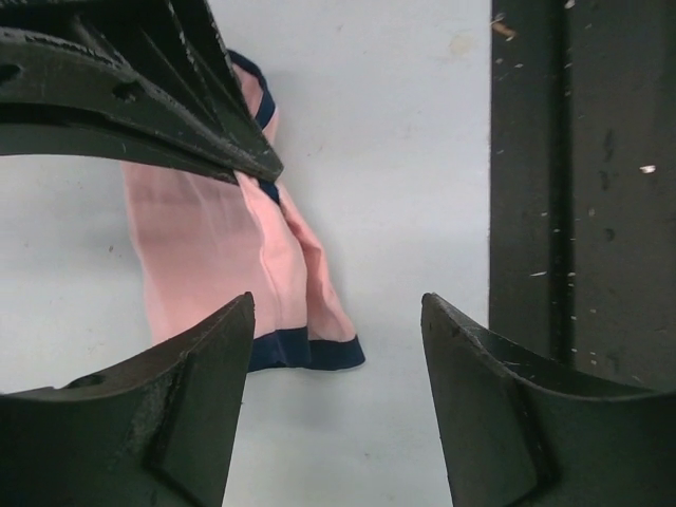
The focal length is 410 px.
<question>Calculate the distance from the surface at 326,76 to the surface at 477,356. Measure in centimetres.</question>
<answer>roughly 20.4 cm</answer>
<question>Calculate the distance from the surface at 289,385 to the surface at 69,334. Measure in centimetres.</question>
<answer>roughly 17.7 cm</answer>
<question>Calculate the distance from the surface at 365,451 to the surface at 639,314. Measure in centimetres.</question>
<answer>roughly 14.3 cm</answer>
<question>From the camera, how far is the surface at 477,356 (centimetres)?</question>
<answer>Its depth is about 9.0 cm.</answer>
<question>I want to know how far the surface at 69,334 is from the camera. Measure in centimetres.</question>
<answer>Depth: 29.1 cm.</answer>
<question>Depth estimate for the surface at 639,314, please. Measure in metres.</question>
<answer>0.176 m, roughly.</answer>
